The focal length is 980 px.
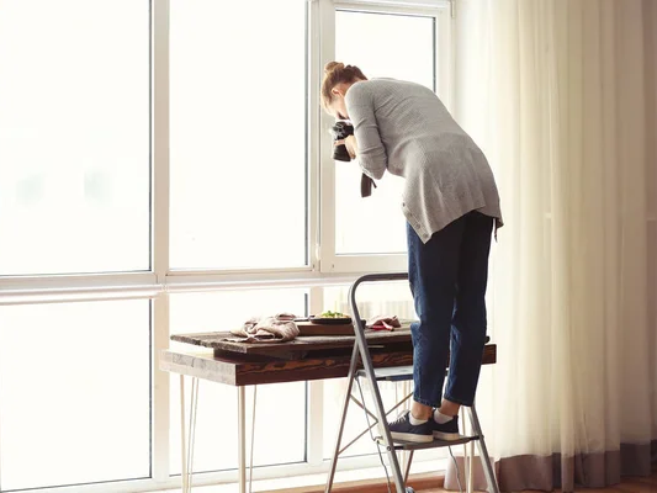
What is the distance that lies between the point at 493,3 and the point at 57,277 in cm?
204

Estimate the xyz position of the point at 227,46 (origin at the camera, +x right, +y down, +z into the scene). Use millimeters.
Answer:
(-412, -816, 3996)

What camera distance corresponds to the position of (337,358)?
9.75ft

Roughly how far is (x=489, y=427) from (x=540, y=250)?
0.75m

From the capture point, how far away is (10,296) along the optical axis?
3.52 metres

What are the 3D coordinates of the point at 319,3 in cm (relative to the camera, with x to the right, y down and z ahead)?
(-4, -101, 409)

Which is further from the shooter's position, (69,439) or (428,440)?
(69,439)

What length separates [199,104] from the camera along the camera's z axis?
394cm

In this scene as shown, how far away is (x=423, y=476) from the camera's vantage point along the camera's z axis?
4094 millimetres

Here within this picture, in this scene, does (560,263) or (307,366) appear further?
(560,263)

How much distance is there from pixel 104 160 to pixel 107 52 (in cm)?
42

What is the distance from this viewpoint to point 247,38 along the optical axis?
403 centimetres

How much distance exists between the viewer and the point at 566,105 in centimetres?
410

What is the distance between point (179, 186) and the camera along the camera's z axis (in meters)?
3.90

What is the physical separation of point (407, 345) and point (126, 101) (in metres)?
1.50

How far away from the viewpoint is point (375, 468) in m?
4.25

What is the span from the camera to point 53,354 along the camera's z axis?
3704 mm

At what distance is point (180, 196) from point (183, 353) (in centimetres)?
100

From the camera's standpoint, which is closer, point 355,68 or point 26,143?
point 355,68

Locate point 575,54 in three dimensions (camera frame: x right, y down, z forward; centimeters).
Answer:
(104, -81, 414)

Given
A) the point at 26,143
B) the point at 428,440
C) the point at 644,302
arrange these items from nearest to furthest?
the point at 428,440
the point at 26,143
the point at 644,302

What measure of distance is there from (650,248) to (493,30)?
126cm

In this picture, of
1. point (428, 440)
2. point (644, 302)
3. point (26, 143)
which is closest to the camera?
point (428, 440)
